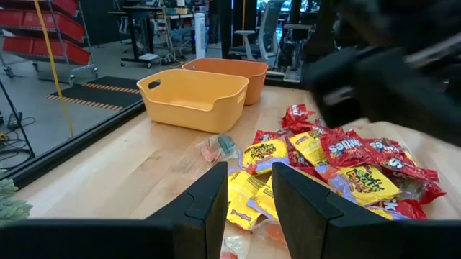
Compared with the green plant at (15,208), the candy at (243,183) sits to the right in the photo.
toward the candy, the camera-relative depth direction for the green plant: farther
